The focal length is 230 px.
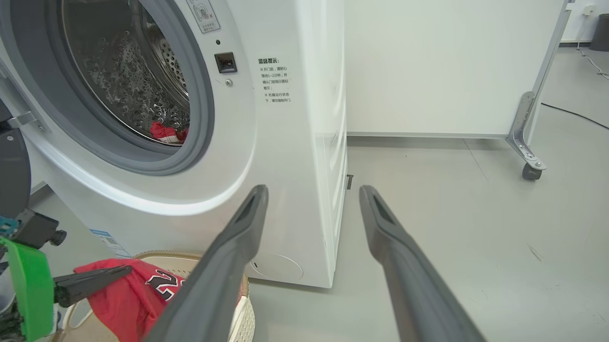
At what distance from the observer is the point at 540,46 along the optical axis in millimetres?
624

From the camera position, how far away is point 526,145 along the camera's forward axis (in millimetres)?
776

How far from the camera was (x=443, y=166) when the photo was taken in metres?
0.839

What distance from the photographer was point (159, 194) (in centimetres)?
43.8

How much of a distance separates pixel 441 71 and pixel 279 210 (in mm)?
708

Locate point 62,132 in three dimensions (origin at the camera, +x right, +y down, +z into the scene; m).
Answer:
(-0.422, -0.092, 0.395)

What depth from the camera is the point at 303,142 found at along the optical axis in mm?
289

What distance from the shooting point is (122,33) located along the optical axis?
1.860 ft

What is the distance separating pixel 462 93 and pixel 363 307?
728mm

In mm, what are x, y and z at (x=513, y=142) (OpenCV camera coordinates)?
(721, -150, 794)

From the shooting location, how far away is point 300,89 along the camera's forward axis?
0.251 meters

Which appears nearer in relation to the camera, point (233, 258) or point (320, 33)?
point (233, 258)

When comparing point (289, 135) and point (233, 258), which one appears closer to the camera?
point (233, 258)

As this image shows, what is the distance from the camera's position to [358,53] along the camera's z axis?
0.748 meters

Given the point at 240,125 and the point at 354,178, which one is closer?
the point at 240,125

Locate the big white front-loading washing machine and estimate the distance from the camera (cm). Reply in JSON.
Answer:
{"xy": [285, 142], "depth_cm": 29.4}

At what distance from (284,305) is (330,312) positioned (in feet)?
0.332

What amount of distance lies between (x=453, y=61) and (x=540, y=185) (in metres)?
0.471
